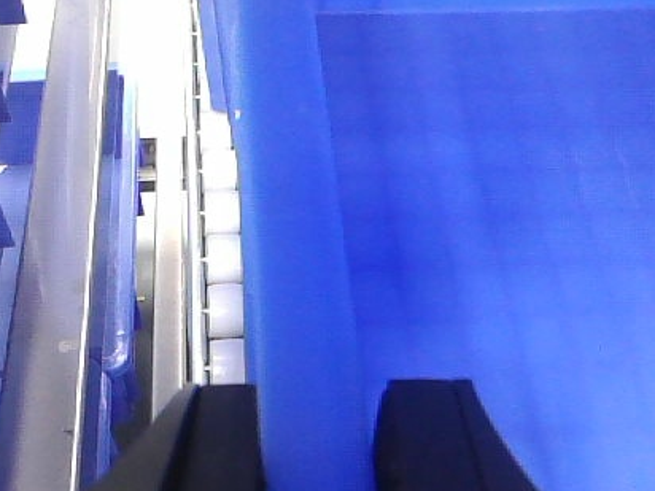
| blue bin pixel | column 568, row 256 |
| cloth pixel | Can't see any cloth |
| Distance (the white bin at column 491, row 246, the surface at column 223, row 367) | Not visible |
| foreground pick, the surface at column 590, row 450 vs the surface at column 417, row 112 | The surface at column 590, row 450 |
